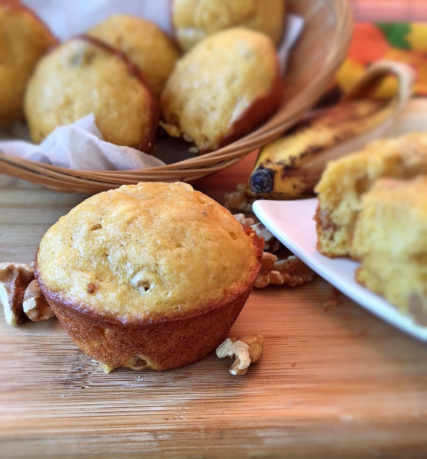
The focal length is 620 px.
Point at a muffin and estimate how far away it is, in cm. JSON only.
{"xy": [148, 274], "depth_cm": 21.1}
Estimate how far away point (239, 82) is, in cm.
30.0
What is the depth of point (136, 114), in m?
0.283
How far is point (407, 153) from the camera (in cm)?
19.6
